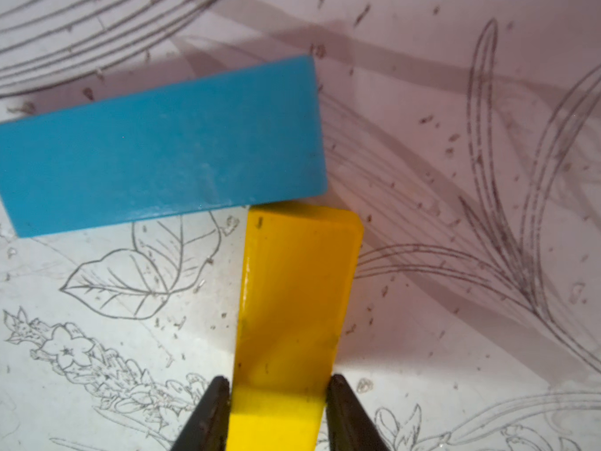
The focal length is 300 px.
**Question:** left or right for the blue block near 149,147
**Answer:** left

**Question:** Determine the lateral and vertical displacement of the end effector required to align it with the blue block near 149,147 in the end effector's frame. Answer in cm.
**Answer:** left: 3.4 cm; up: 7.0 cm

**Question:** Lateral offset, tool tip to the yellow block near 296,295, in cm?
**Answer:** right: 0.4 cm

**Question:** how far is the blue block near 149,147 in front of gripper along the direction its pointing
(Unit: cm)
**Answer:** roughly 1.3 cm

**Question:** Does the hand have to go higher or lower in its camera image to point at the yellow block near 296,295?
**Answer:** up

